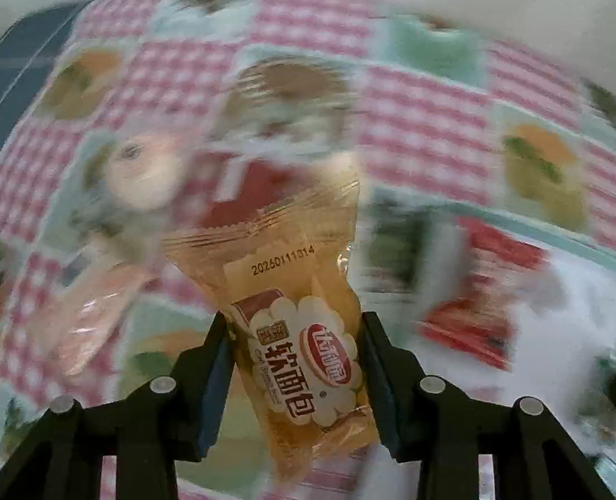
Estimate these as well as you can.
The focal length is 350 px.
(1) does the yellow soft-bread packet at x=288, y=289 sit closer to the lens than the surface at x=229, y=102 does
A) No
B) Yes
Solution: B
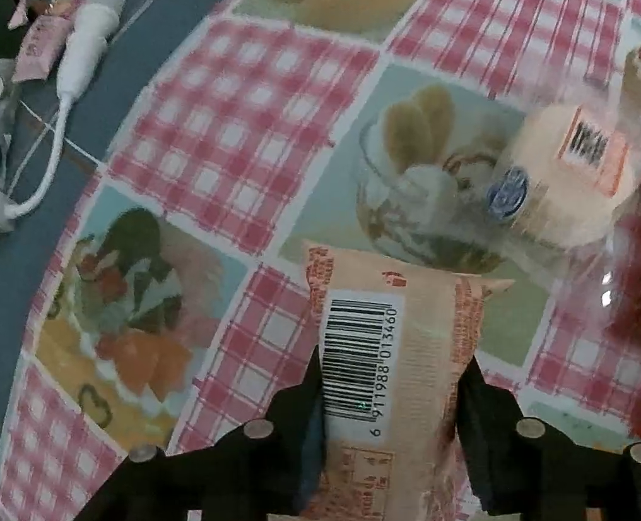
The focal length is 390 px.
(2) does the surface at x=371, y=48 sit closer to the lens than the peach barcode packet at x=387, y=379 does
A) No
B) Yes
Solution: A
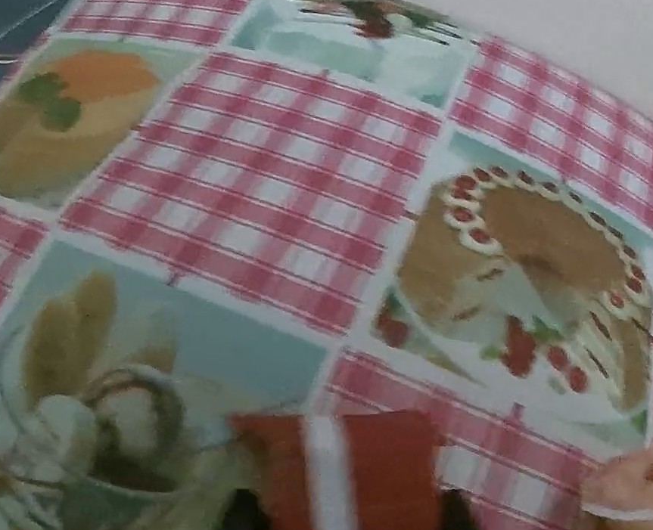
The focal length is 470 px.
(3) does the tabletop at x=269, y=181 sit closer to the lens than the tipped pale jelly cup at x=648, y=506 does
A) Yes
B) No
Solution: B
